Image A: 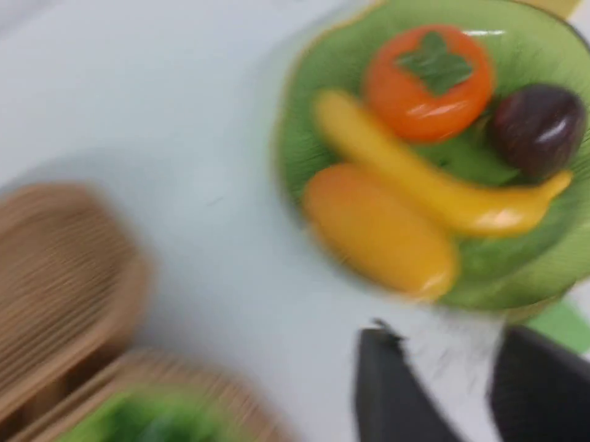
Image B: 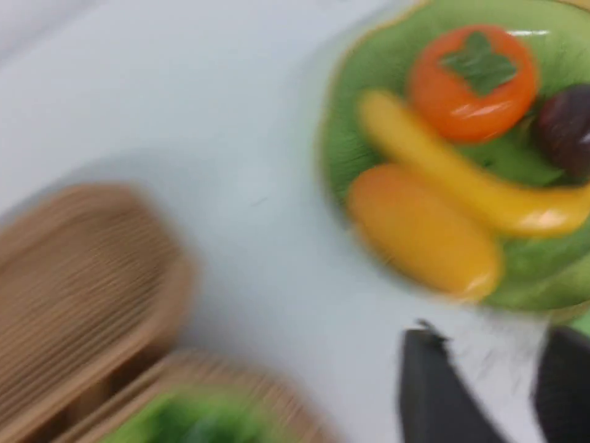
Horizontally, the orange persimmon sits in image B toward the right.
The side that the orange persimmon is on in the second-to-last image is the right.
